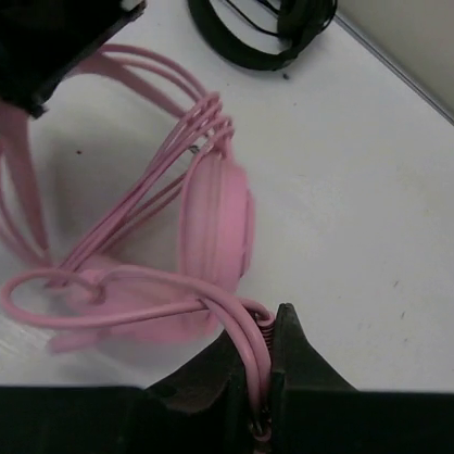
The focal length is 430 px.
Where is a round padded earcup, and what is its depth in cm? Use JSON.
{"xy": [215, 225], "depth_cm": 26.4}
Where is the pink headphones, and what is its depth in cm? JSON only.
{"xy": [106, 287], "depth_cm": 30.1}
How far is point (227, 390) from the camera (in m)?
0.075
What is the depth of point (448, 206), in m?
0.579
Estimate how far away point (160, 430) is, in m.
0.039
